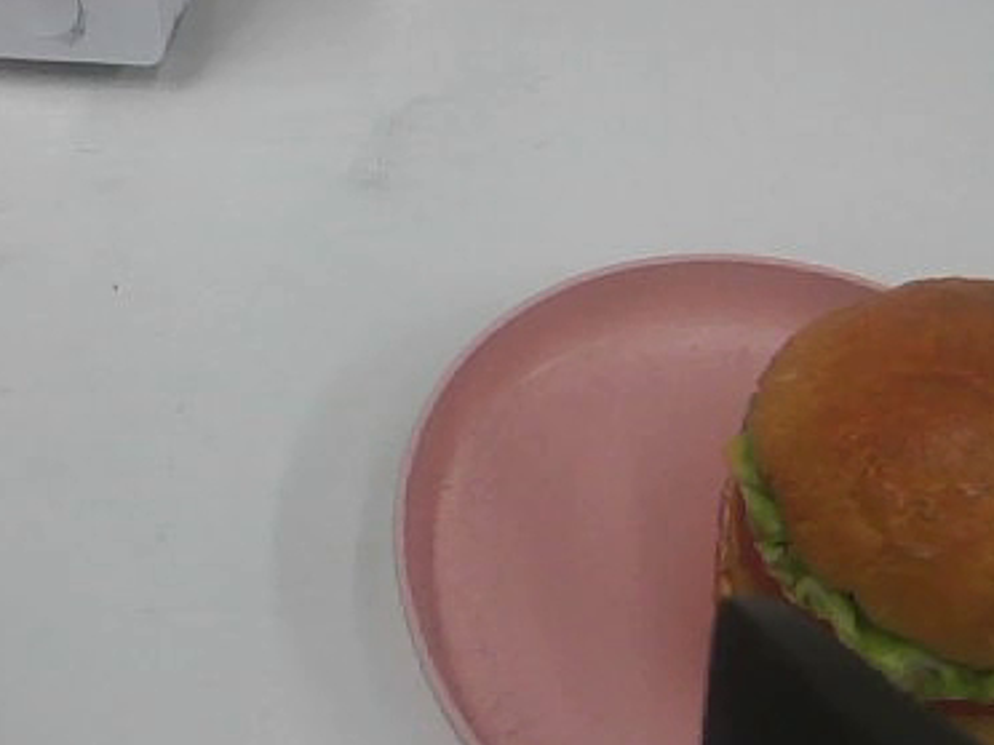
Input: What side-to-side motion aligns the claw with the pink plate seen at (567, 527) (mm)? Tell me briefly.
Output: Roughly 75 mm right.
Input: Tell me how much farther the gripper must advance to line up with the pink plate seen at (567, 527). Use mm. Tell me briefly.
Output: 239 mm from the fingertips.
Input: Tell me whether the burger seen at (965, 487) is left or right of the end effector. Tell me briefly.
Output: Right.
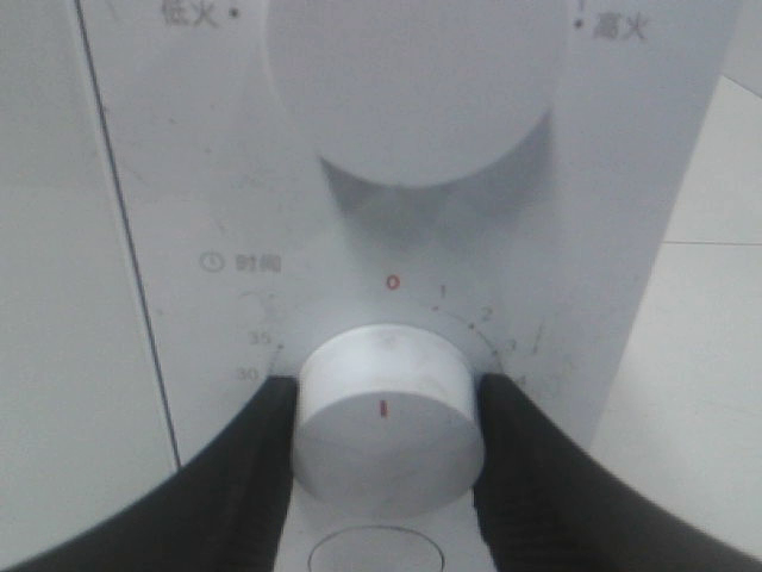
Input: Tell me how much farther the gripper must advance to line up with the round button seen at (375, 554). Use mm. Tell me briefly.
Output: 17 mm from the fingertips.
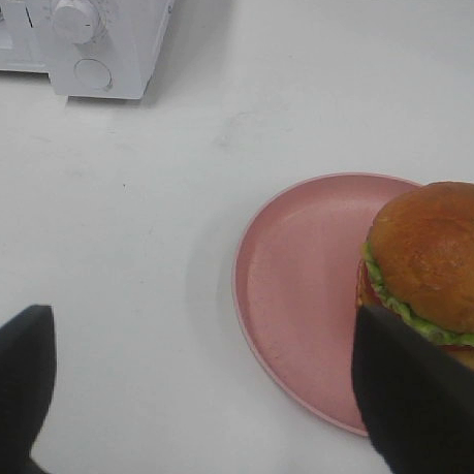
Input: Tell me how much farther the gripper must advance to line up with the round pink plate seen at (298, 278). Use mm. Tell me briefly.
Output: 239 mm from the fingertips.
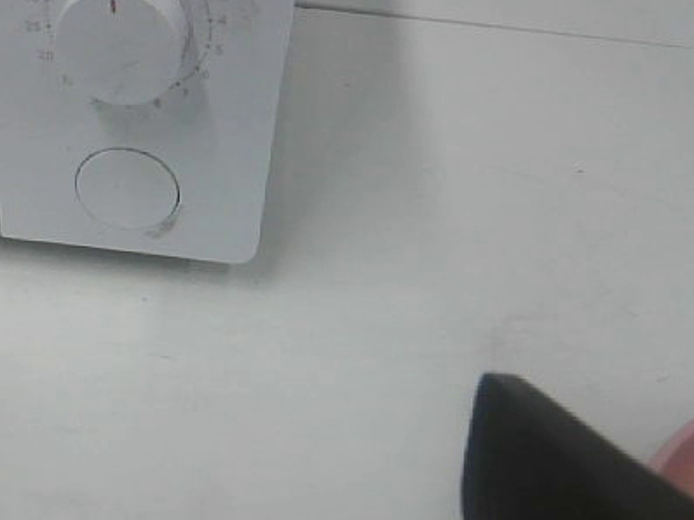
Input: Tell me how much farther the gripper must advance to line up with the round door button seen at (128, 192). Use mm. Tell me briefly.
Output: 180 mm from the fingertips.
